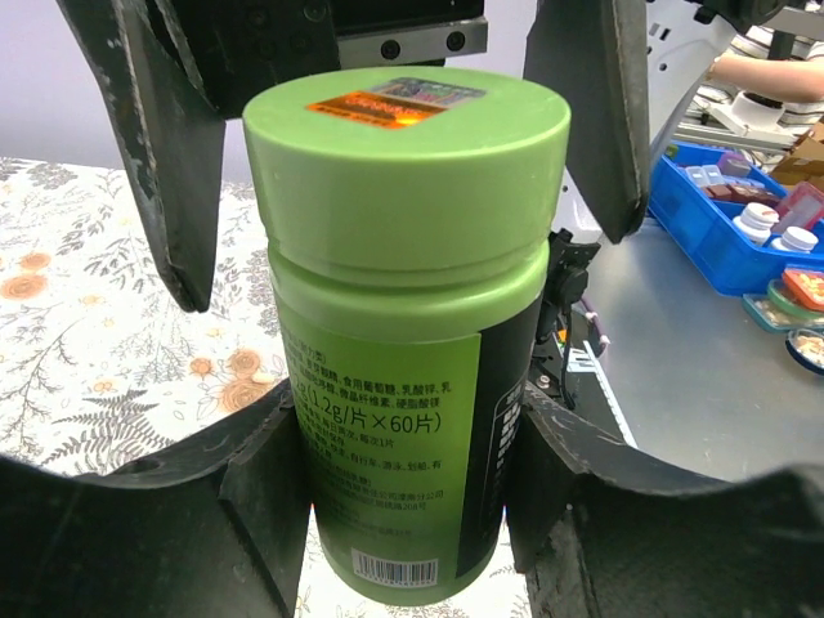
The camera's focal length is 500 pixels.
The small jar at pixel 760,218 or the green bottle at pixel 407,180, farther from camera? small jar
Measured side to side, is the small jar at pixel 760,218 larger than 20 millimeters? yes
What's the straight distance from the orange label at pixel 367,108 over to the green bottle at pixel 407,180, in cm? 2.2
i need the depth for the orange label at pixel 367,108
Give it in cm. 7.4
